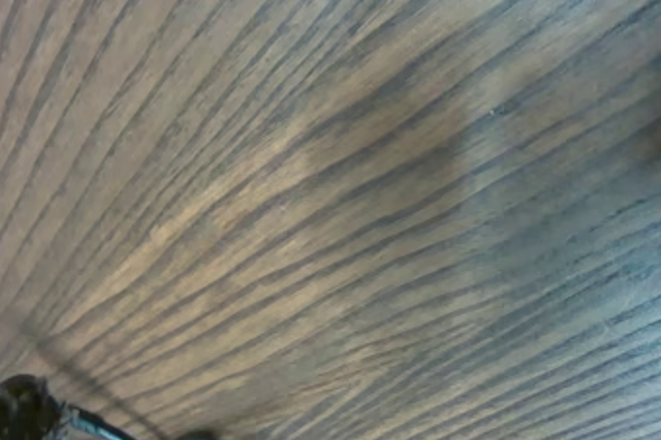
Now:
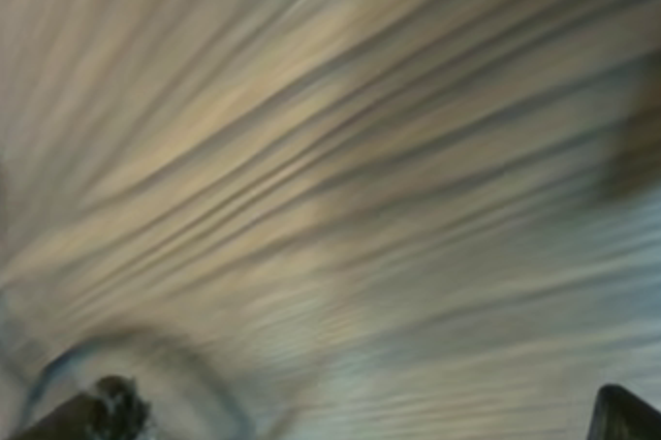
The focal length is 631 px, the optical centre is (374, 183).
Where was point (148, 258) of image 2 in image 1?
out of view
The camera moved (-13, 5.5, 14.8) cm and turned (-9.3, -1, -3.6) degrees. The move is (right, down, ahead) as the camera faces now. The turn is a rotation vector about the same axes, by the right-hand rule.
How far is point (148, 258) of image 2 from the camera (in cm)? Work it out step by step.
Match in image 1: out of view, so can't triangulate
Estimated depth: about 18.9 cm
